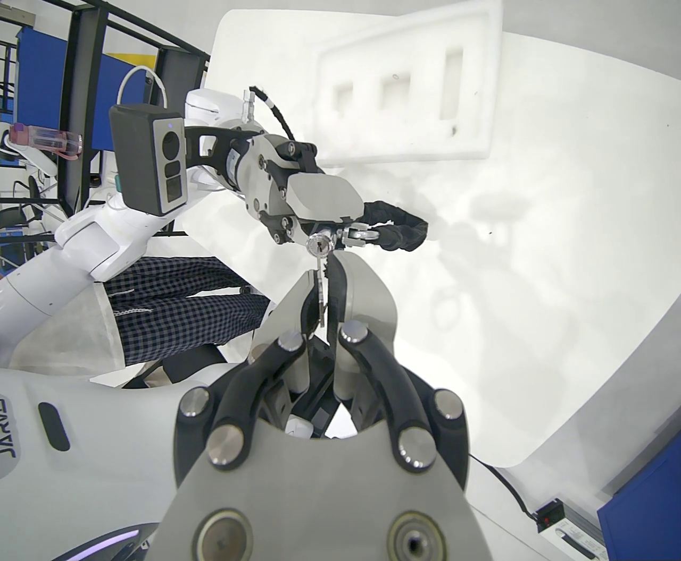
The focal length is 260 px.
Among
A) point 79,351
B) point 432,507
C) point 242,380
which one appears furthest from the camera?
point 79,351

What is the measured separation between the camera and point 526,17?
767 millimetres

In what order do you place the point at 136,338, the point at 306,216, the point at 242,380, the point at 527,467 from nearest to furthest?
the point at 242,380, the point at 306,216, the point at 136,338, the point at 527,467

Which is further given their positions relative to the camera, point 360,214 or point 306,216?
point 360,214

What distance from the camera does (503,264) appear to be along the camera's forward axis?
37.0cm

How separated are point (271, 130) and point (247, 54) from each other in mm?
201

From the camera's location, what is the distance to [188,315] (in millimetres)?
862

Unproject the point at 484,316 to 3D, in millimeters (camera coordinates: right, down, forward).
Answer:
(245, 79, 393)

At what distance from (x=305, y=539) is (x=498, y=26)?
19.80 inches

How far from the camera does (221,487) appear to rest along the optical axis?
0.050 meters

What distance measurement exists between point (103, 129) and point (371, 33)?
181.4 cm

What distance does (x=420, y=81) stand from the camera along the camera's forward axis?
0.371 metres

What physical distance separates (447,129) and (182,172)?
0.354 metres

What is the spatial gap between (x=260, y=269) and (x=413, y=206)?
1.284ft

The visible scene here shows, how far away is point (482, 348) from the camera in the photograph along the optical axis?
399mm

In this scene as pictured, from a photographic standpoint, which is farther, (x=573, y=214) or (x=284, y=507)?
(x=573, y=214)

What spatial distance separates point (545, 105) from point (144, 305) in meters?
1.030

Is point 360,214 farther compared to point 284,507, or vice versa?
point 360,214

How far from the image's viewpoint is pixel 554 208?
329mm

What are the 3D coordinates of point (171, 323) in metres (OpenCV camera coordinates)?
(-0.512, 0.180, 0.806)

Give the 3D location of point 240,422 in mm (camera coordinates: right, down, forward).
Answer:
(-22, 38, 60)

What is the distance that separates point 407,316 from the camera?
45.9 centimetres

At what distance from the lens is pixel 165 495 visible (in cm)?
28.7
